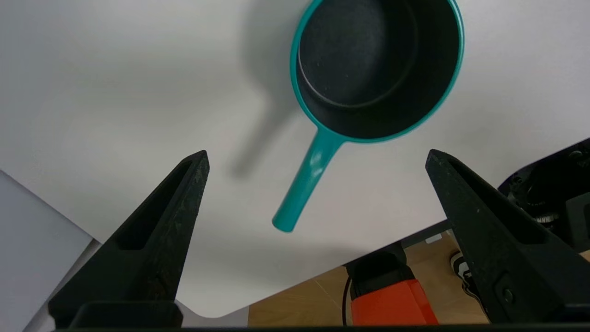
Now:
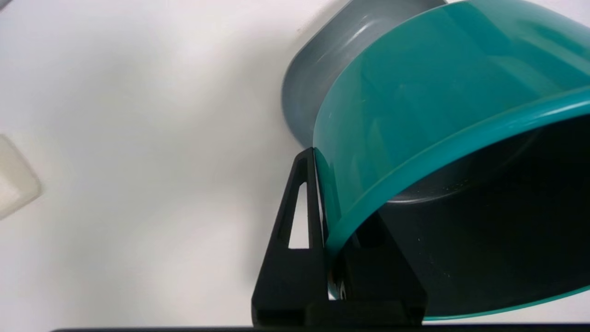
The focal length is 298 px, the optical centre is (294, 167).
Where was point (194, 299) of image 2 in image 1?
[174, 41]
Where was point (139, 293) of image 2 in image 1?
[106, 37]
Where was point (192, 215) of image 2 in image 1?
out of view
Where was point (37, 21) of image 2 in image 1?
out of view
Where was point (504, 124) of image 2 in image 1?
moved
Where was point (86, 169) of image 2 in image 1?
out of view
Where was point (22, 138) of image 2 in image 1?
out of view
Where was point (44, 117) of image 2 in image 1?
out of view
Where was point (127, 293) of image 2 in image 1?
[92, 36]
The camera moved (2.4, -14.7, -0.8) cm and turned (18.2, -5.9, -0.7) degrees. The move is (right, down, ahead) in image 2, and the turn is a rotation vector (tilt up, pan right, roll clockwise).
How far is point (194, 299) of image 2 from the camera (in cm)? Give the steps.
Same point in image 1: (174, 41)
Lens distortion: small
Without the rotation = (174, 41) rotated by (-18.2, 5.9, 0.7) degrees = (217, 144)
Shift in y = 144 - 299 = -155 px
Pixels from centre = 144 - 167 = -23 px
Depth = (focal length * move down - pixels from centre * move ahead) / shift = (298 * (-14.7) - (-23) * (-0.8)) / (-155) = (-4380.6 - 18.4) / (-155) = -4399 / (-155) = 28.4 cm
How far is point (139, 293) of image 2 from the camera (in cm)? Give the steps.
Same point in image 1: (106, 37)
Lens distortion: small
Without the rotation = (106, 37) rotated by (-18.2, 5.9, 0.7) degrees = (160, 141)
Shift in y = 141 - 293 = -152 px
Pixels from centre = 141 - 167 = -26 px
Depth = (focal length * move down - pixels from centre * move ahead) / shift = (298 * (-14.7) - (-26) * (-0.8)) / (-152) = (-4380.6 - 20.8) / (-152) = -4401.4 / (-152) = 29.0 cm
